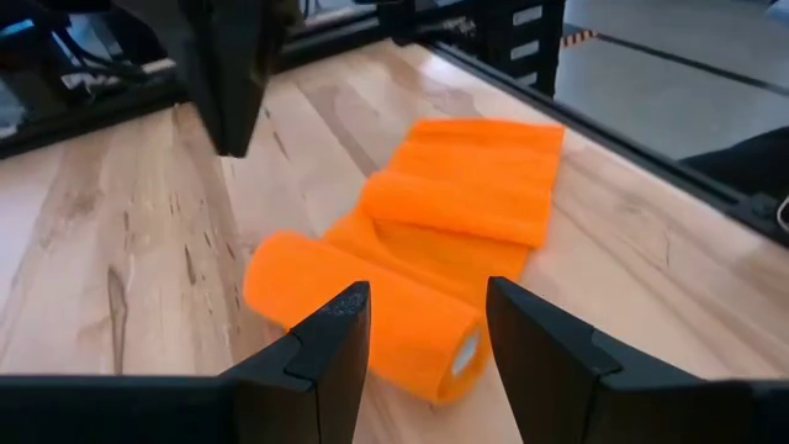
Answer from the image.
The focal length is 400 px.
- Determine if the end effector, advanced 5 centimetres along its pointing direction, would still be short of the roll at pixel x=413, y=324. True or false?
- false
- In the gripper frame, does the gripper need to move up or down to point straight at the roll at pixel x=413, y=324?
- down
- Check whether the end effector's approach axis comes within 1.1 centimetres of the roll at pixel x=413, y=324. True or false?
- false
